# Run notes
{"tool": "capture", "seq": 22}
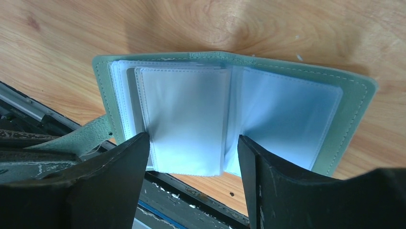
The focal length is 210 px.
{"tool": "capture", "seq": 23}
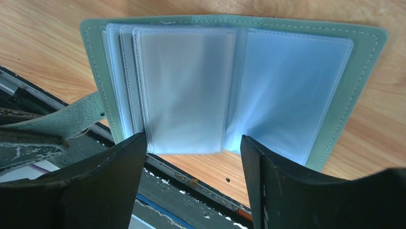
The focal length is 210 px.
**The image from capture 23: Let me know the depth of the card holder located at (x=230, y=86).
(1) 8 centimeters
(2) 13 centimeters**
2

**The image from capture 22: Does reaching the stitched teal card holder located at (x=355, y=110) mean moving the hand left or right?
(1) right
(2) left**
1

